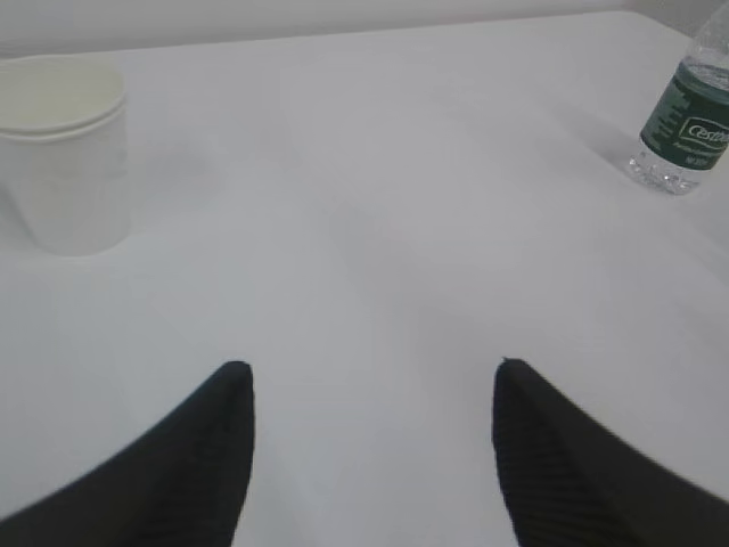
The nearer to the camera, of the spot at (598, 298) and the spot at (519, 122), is the spot at (598, 298).
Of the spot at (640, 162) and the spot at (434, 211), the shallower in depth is the spot at (434, 211).
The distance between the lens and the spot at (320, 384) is 26.8 cm.
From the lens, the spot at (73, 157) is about 26.4 cm away.
